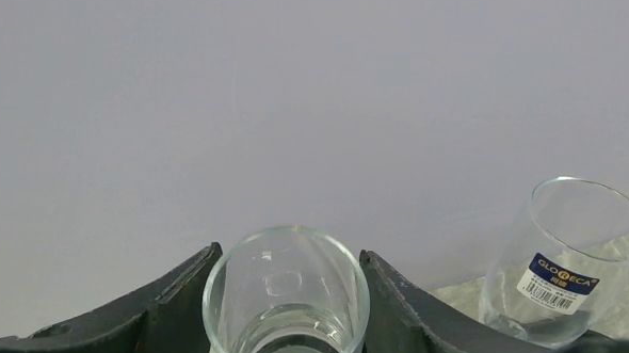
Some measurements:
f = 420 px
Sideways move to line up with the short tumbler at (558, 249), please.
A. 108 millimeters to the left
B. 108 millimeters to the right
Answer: B
